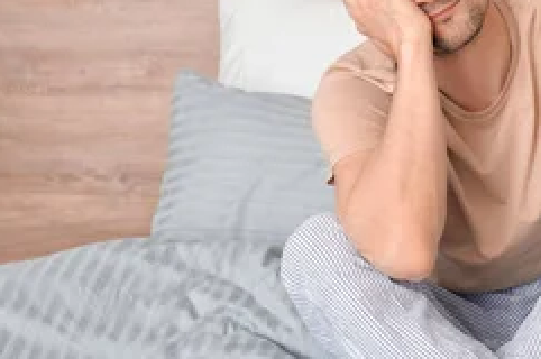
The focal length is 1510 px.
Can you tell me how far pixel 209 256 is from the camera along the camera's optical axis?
7.34 ft

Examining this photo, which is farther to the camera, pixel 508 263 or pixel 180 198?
pixel 180 198

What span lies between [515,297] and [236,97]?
2.68ft

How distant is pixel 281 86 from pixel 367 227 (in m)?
0.93

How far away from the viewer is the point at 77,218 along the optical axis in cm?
298

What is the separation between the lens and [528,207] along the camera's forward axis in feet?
6.14

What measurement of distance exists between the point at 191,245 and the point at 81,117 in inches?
29.0

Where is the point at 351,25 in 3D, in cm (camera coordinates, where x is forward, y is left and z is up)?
(266, -14, 27)

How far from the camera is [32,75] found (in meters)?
2.96

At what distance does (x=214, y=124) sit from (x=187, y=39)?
38 cm

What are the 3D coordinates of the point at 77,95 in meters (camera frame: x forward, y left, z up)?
(2.95, 0.37, 0.16)

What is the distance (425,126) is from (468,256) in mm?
206

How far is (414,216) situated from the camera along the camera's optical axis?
175 centimetres

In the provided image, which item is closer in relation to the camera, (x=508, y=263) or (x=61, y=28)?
(x=508, y=263)

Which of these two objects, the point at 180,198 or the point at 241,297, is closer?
the point at 241,297

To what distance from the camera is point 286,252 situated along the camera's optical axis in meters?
1.85

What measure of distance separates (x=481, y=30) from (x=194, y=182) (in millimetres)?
746

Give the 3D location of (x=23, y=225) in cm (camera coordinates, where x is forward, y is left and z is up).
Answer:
(300, 48, -9)

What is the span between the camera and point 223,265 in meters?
2.20

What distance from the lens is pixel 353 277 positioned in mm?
1741

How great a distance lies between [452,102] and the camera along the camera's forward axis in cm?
197
